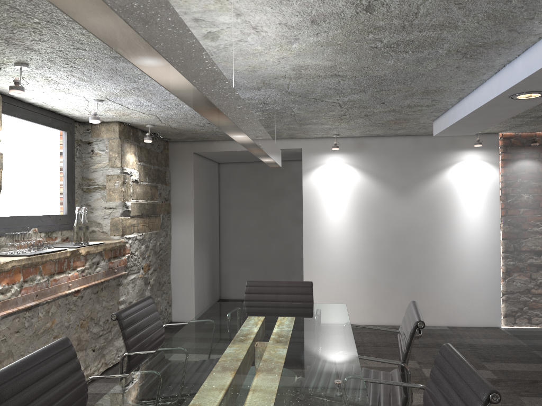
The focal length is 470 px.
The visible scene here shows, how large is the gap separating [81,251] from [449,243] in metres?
3.84

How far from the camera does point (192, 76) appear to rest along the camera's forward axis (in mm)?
1011

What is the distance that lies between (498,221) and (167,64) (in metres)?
5.12

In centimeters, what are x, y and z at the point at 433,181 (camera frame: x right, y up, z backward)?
(183, 25, -527)

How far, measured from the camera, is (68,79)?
9.37ft

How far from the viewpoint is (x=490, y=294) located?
17.0 ft

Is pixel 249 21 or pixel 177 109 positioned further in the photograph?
pixel 177 109

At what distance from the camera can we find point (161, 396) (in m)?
1.62

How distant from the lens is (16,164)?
339 cm

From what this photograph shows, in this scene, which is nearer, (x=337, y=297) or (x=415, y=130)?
(x=415, y=130)

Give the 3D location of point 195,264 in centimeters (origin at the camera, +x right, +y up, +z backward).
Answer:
(-90, -74, -562)

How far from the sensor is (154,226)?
5064 millimetres

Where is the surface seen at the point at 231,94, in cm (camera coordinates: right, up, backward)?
(-12, 33, -144)

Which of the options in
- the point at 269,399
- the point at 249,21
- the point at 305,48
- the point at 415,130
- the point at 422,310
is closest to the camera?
the point at 269,399

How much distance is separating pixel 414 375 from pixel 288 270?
321 centimetres

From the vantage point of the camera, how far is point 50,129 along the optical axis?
382 cm

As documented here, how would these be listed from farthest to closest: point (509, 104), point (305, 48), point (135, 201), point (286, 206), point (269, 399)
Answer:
point (286, 206) → point (135, 201) → point (509, 104) → point (305, 48) → point (269, 399)

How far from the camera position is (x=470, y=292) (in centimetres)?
522

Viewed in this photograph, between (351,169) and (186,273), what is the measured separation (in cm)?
230

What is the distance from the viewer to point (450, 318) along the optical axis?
524 cm

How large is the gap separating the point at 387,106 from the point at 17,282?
288 cm

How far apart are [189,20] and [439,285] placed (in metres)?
4.31

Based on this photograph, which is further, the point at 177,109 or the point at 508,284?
the point at 508,284
